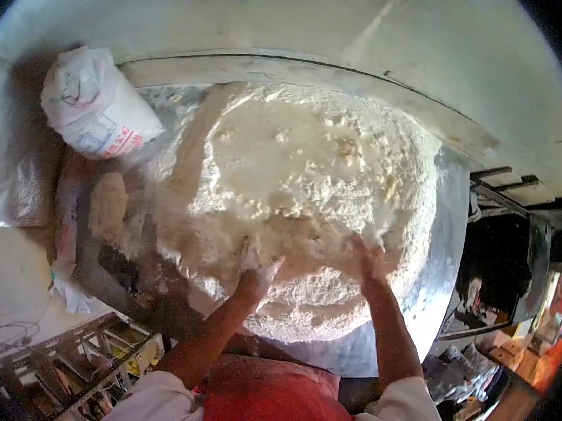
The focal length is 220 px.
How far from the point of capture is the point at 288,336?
0.487 m

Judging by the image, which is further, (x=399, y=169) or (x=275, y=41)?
(x=399, y=169)

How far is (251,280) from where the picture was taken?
0.372 meters

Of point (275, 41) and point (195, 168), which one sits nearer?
point (275, 41)

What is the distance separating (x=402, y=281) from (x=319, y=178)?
0.352m

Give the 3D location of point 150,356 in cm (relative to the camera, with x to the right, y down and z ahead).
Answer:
(-56.9, 65.7, 66.5)

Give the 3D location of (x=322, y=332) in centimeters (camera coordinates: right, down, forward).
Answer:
(10.9, 30.3, 47.0)

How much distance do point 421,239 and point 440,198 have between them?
0.494 feet

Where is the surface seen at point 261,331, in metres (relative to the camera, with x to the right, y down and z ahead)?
(-0.045, 0.309, 0.488)

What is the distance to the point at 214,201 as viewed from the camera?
1.559 feet

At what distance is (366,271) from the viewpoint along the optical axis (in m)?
0.375

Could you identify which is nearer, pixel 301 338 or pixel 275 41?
pixel 275 41

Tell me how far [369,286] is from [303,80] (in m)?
0.478

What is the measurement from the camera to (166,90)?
1.800ft

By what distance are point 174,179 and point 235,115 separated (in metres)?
0.236

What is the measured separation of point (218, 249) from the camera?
1.523 ft

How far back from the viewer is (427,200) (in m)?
0.453

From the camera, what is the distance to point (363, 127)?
18.38 inches

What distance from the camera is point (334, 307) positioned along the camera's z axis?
0.457 metres

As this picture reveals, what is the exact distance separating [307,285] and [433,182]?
0.464 m

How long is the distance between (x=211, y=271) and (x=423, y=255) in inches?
22.16
